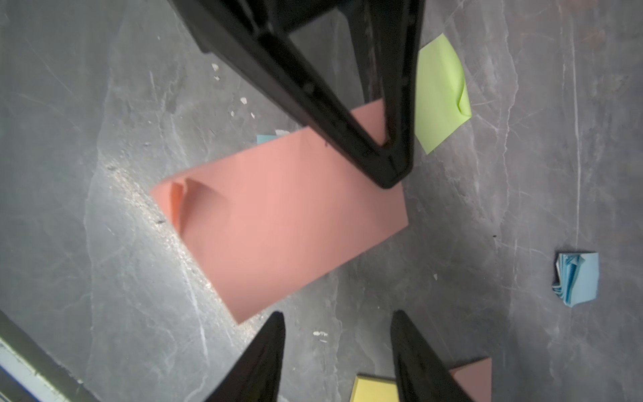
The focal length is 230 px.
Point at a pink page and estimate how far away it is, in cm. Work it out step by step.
Location: (275, 212)
Opposite edges: (252, 148), (324, 273)
Span in the image = sqrt((324 - 252)**2 + (273 - 148)**2) = 144 px
Actual span ~ 4.9 cm
Distance = focal length * actual span / span in the image = 230 * 4.9 / 144 = 7.8 cm
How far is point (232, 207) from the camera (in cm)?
6.9
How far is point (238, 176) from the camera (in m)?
0.068
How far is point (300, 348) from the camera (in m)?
0.175
